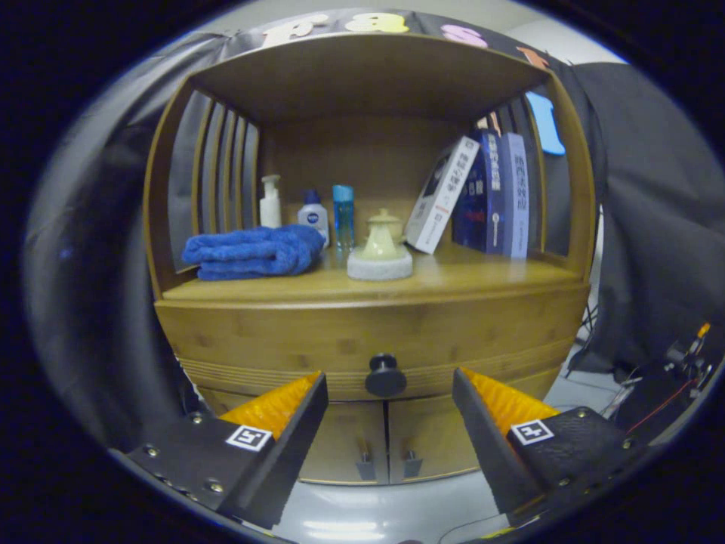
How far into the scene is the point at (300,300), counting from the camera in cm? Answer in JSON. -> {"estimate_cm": 23.0}
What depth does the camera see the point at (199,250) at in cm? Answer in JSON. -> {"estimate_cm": 27.4}
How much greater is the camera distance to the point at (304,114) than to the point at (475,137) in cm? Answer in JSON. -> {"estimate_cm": 8.3}
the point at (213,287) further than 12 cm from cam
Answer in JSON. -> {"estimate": true}
